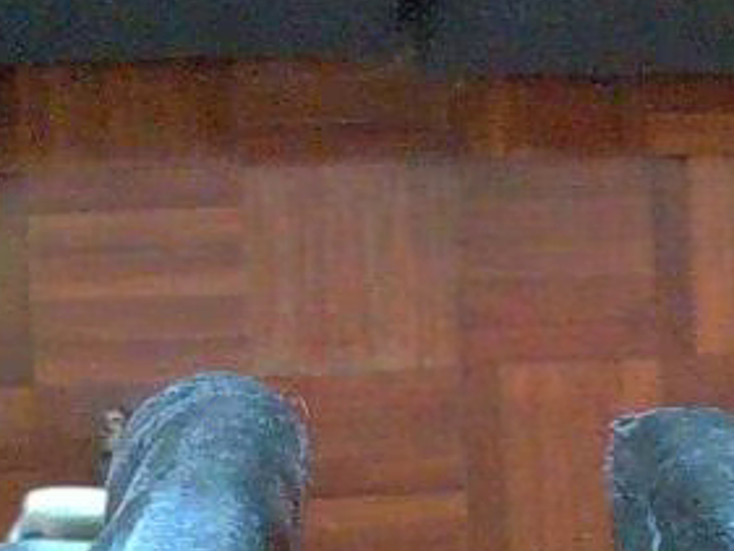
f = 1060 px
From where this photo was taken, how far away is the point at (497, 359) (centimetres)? About 69.5 cm.
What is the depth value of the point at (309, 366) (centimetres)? About 68.3 cm.
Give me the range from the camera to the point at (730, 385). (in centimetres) About 71.4 cm.
